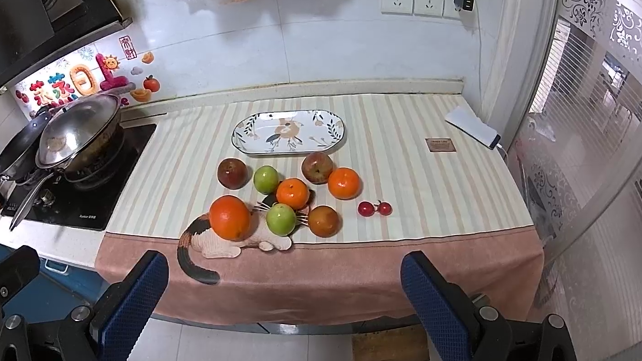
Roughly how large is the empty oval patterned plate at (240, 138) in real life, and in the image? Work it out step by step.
Physical span ≈ 28.5 cm
Opposite edges: (231, 136), (345, 130)
Span in pixels = √((345 - 231)² + (136 - 130)²) = 114 px
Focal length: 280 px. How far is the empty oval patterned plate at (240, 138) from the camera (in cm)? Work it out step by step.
Depth = focal length · physical span / span in pixels = 280 · 28.5 / 114 = 70.0 cm
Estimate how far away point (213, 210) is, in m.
0.51
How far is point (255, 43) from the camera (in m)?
0.71
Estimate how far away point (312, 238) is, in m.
0.51
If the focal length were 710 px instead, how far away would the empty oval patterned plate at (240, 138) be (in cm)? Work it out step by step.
Depth = focal length · physical span / span in pixels = 710 · 28.5 / 114 = 177.5 cm
